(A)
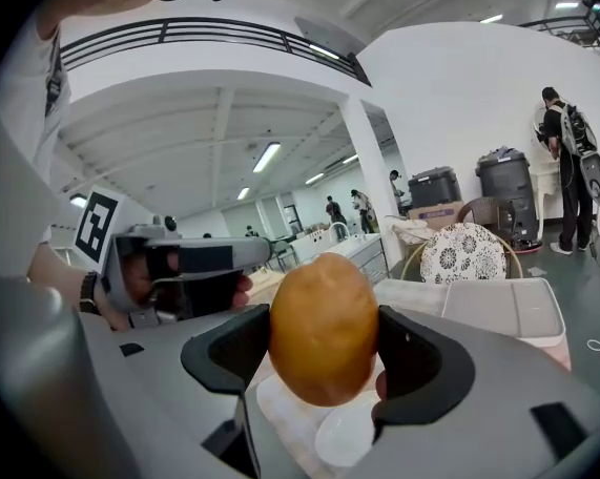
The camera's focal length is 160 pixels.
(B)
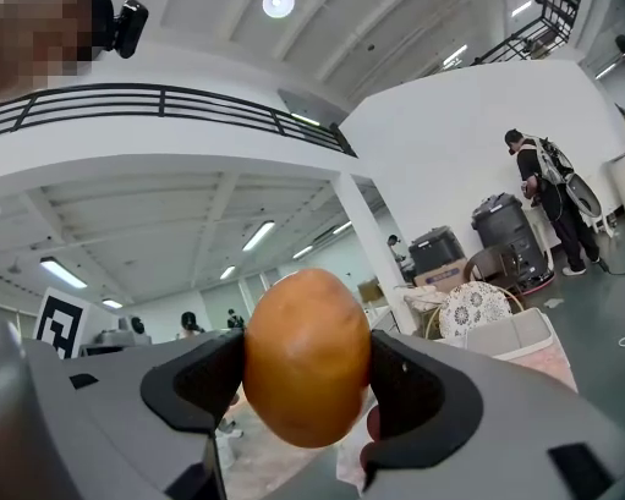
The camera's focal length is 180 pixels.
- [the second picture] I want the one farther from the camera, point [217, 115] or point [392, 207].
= point [392, 207]
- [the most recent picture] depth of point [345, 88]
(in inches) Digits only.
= 179.2
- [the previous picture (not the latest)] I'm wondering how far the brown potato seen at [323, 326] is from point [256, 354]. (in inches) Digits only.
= 1.9
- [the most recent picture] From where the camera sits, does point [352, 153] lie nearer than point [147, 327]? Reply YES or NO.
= YES.
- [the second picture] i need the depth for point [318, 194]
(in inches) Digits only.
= 128.1
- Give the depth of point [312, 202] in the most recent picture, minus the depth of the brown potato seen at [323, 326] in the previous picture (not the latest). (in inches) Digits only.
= 130.7
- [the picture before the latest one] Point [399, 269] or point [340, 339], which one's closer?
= point [340, 339]
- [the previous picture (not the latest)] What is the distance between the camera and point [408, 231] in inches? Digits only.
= 47.1
